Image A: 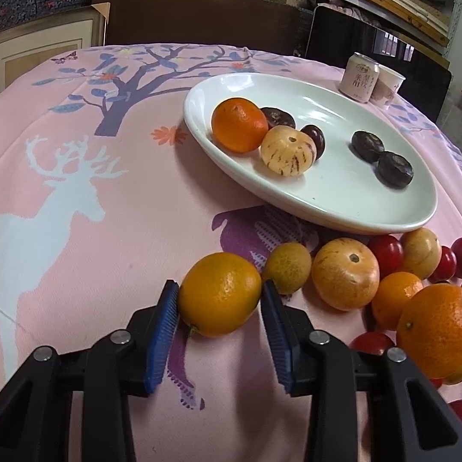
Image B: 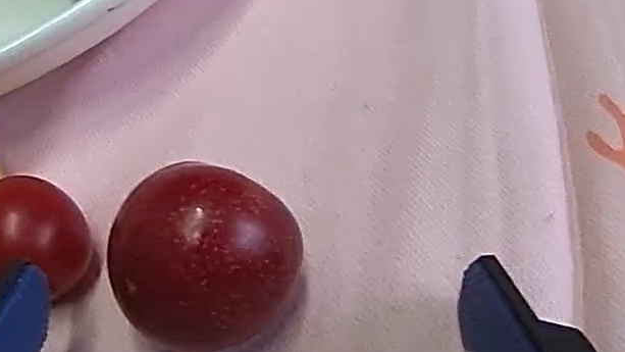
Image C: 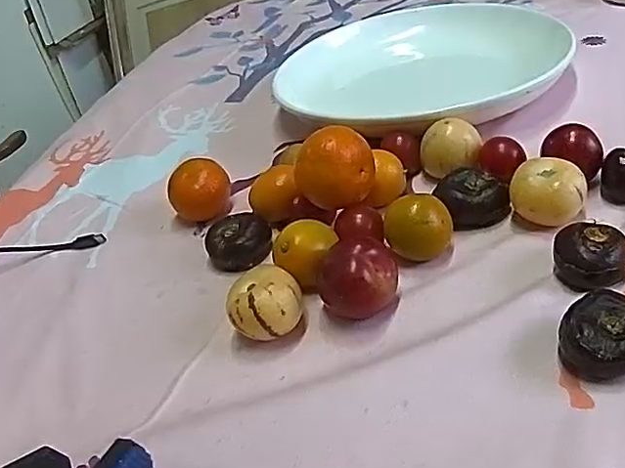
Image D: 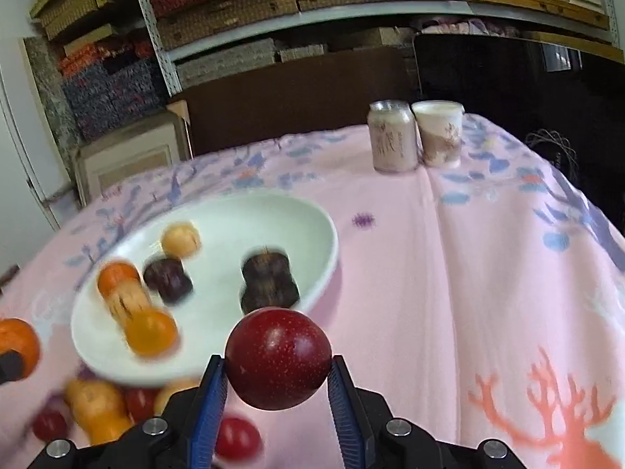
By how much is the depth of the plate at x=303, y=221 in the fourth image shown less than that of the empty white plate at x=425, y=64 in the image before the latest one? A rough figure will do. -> 21 centimeters.
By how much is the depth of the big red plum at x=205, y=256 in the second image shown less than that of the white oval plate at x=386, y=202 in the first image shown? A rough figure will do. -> 9 centimeters.
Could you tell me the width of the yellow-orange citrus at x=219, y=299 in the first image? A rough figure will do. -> 3 centimeters.
